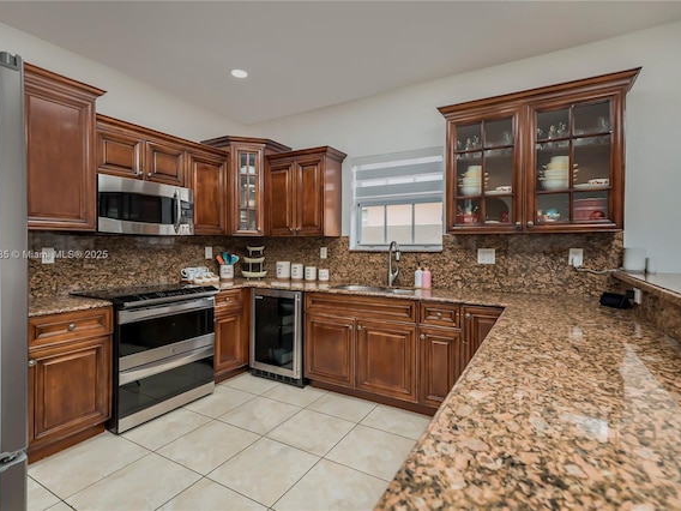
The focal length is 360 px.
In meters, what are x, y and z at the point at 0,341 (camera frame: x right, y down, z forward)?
(-1.03, 0.26, 1.10)

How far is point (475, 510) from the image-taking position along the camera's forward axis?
1.58 ft

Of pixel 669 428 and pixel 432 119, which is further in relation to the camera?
pixel 432 119

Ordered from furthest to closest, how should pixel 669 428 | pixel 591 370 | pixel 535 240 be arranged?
pixel 535 240 > pixel 591 370 > pixel 669 428

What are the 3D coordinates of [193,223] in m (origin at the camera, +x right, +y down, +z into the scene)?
(-1.36, -0.29, 3.36)

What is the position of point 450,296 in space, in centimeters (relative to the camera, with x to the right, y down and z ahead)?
(83, 31, 275)

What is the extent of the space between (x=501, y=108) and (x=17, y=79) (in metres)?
2.76

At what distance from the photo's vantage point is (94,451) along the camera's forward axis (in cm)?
224

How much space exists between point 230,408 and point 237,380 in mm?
594

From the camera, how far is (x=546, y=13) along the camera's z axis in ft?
7.76

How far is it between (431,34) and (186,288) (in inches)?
106

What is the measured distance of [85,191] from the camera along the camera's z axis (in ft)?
8.22

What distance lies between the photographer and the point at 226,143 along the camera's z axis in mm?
3707

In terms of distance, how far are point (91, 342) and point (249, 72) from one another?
2450mm

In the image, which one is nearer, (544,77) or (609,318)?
(609,318)

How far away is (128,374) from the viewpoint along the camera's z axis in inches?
98.3

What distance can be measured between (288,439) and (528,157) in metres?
2.57

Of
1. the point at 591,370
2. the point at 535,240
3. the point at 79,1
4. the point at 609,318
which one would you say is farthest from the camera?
the point at 535,240

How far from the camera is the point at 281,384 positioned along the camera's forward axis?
11.0 feet

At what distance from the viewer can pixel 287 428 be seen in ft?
8.29

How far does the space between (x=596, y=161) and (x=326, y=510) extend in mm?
2715

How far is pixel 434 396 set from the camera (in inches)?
107

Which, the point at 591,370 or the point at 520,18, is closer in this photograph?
the point at 591,370
